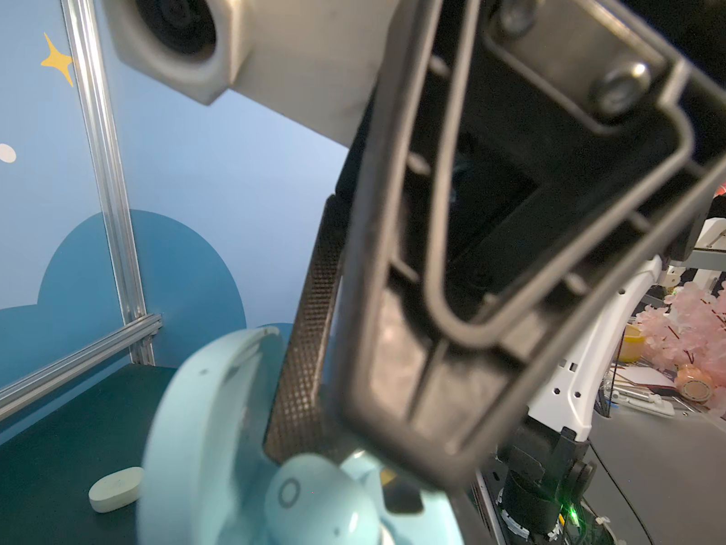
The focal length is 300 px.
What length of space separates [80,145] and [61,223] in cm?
14.0

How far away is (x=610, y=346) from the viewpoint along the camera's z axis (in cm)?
30.5

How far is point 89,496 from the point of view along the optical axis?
0.362 metres

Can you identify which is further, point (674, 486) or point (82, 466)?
point (674, 486)

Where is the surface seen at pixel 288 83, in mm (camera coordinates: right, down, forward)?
(-22, -51, 94)

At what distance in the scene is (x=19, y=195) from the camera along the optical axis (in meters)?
0.462

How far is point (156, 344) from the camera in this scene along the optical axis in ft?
2.269

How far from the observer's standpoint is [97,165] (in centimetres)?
58.0

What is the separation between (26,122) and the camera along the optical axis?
1.560ft

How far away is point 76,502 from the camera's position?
1.155 ft

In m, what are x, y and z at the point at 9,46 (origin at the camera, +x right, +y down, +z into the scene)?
(-0.516, -0.309, 0.459)

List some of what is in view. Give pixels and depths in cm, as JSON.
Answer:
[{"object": "whitish case", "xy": [115, 489], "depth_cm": 35.0}]

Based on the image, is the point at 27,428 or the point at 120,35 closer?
the point at 120,35

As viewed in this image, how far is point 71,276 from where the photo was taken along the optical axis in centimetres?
53.8

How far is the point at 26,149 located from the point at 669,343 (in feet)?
4.551

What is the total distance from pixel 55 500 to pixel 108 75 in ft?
2.126

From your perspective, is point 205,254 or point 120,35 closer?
point 120,35

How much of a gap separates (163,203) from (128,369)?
1.144ft
